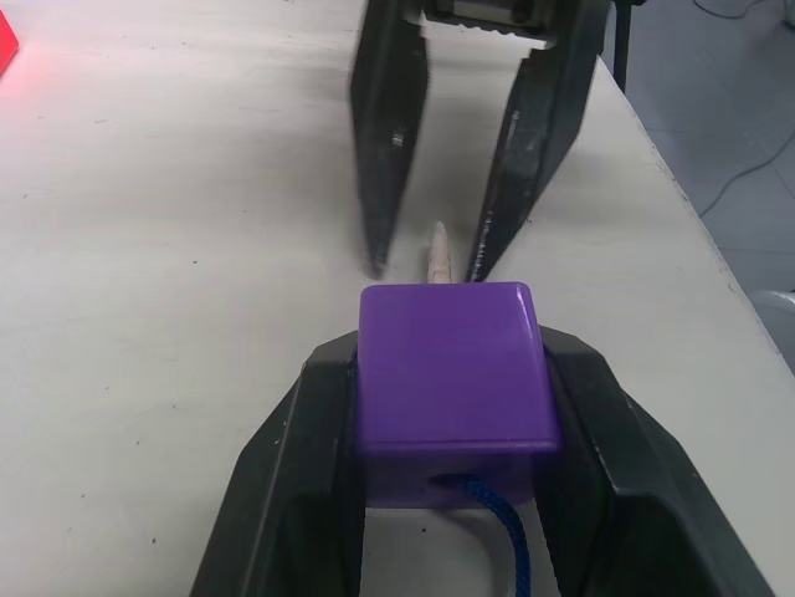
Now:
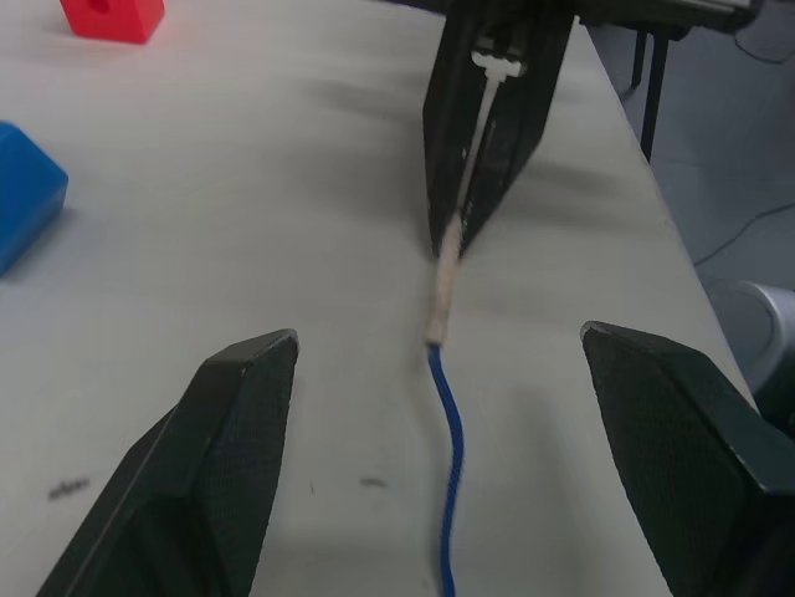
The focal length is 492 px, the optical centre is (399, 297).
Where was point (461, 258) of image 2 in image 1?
moved
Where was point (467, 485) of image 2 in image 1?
out of view
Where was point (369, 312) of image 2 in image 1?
hidden
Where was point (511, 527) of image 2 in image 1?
out of view
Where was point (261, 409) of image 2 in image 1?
on the gripper
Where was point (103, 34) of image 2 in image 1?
out of view
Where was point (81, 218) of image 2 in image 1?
out of view
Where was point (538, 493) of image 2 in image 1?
out of view
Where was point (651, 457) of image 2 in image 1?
on the gripper
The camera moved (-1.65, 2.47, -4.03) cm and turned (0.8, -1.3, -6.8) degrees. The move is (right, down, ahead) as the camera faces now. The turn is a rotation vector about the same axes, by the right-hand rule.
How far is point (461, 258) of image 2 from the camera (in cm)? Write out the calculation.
In image 1: it moved, so can't triangulate
Depth by eye: about 15.1 cm
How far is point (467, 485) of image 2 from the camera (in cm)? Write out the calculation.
In image 1: out of view, so can't triangulate
Depth by eye: about 11.1 cm
